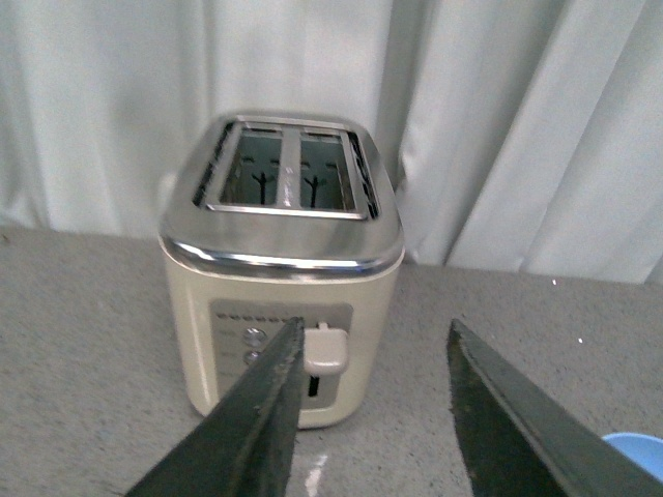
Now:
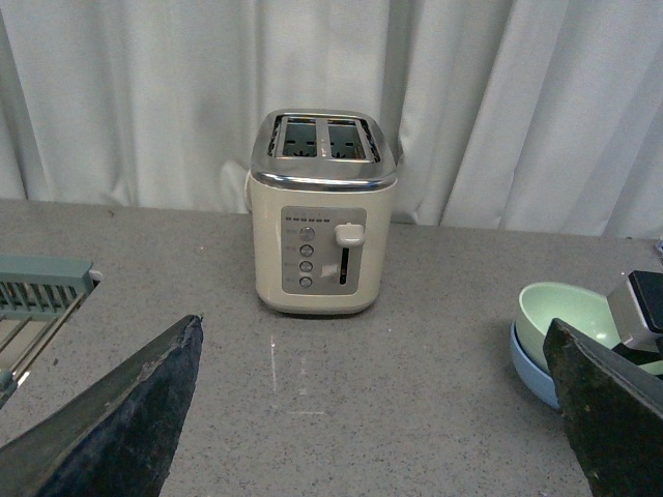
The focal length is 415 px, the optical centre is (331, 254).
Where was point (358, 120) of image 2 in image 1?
[346, 133]
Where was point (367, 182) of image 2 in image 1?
[355, 264]
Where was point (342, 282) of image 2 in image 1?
[312, 394]
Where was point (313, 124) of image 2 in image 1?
[279, 138]
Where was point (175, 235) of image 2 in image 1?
[90, 276]
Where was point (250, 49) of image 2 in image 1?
[193, 19]
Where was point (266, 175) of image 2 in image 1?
[184, 248]
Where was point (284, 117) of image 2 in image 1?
[236, 125]
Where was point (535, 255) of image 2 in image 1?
[567, 313]
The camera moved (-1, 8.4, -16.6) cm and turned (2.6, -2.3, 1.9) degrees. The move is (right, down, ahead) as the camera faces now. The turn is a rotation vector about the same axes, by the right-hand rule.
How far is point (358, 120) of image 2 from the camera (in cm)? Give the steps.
Same point in image 1: (346, 133)
Lens distortion: small
Without the rotation = (346, 133) rotated by (-2.6, 2.3, -1.9) degrees = (359, 152)
Disparity in y = 152 − 120 = 32 px
Pixels from centre = 152 − 254 = -102 px
Depth = (focal length × move down − pixels from centre × move ahead) ÷ disparity = (415 × 8.4 − (-102) × (-16.6)) ÷ 32 = (3486 − 1693.2) ÷ 32 = 1792.8 ÷ 32 = 56.0 cm
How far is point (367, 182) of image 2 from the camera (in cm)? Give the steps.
Same point in image 1: (355, 264)
Lens distortion: small
Without the rotation = (355, 264) rotated by (-2.6, 2.3, -1.9) degrees = (372, 282)
Disparity in y = 282 − 182 = 100 px
Pixels from centre = 282 − 254 = 28 px
Depth = (focal length × move down − pixels from centre × move ahead) ÷ disparity = (415 × 8.4 − 28 × (-16.6)) ÷ 100 = (3486 − (-464.8)) ÷ 100 = 3950.8 ÷ 100 = 39.5 cm
